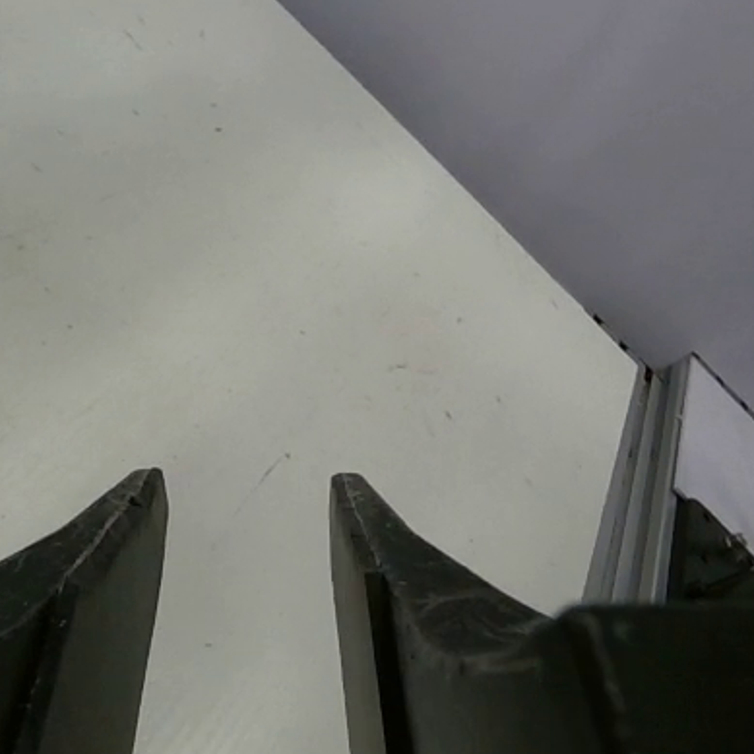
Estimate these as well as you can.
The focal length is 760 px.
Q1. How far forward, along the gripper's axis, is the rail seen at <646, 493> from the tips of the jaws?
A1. That'd be 17.9 centimetres.

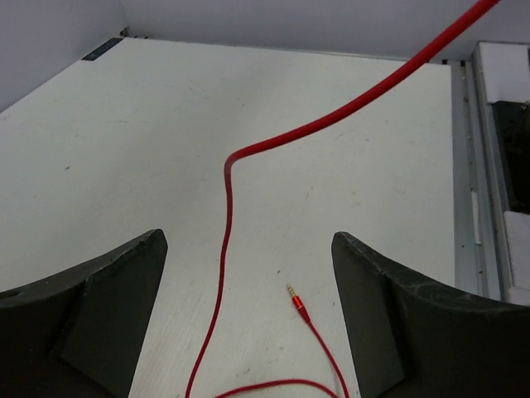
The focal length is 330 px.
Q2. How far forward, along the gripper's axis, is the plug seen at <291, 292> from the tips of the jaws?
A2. That'd be 4.4 centimetres.

